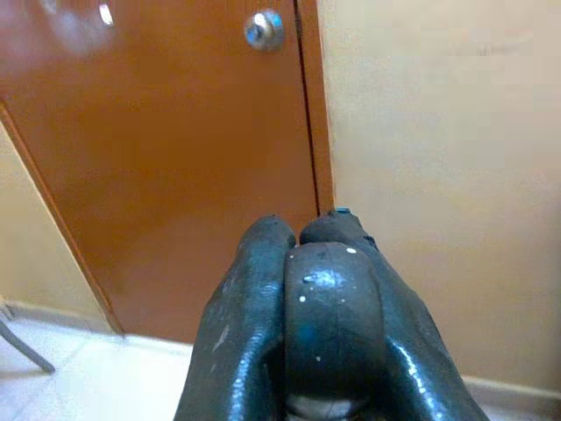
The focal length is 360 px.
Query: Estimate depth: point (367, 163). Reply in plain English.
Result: It's about 69.5 centimetres away.
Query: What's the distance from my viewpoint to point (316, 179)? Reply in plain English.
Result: About 74.2 centimetres from the camera.
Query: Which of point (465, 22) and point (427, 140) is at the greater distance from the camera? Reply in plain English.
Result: Farther: point (427, 140)
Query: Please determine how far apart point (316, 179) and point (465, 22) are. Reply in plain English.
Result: It comes to 36.5 centimetres.
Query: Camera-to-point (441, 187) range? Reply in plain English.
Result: 66.2 centimetres.
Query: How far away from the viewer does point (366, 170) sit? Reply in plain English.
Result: Somewhere near 70.3 centimetres.
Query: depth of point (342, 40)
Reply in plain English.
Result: Roughly 59.8 centimetres from the viewpoint.
